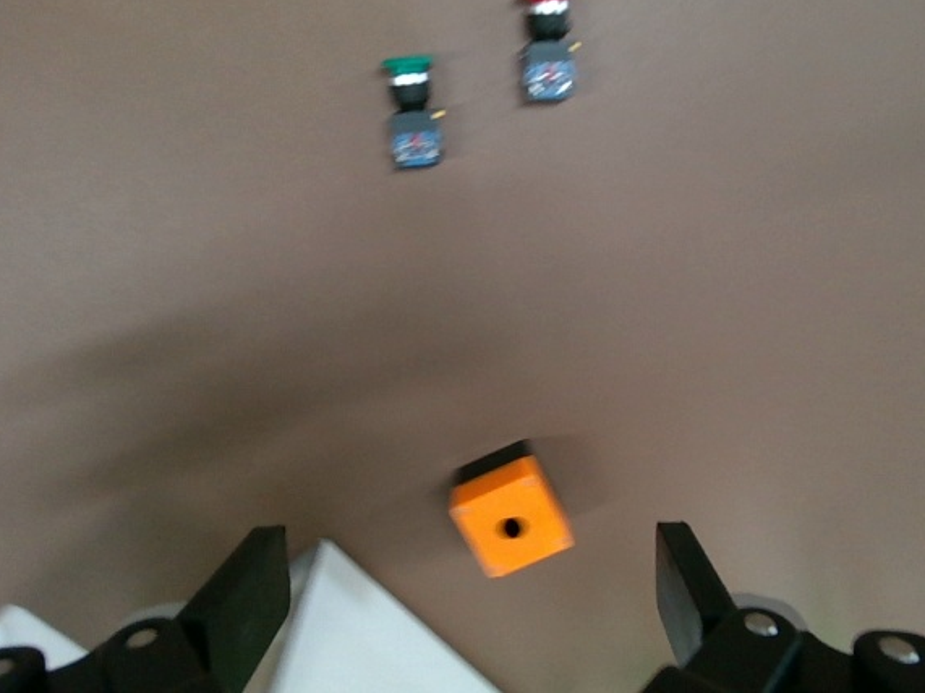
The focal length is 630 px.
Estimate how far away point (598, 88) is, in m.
0.48
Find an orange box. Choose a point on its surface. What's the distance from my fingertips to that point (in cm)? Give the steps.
Where the fingertips would meet: pixel (472, 535), depth ≈ 16.4 cm
Orange box: pixel (504, 507), depth ≈ 51.4 cm
Ahead = object depth - fingertip depth = 51.4 - 16.4 = 35.0 cm
Right of the fingertips ≈ 0.3 cm
Down from the fingertips ≈ 10.5 cm
Straight-line distance = √(ahead² + right² + down²) = √(35.0² + 0.3² + 10.5²) = 36.5 cm
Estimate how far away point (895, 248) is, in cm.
53.3
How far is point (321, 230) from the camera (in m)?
0.51
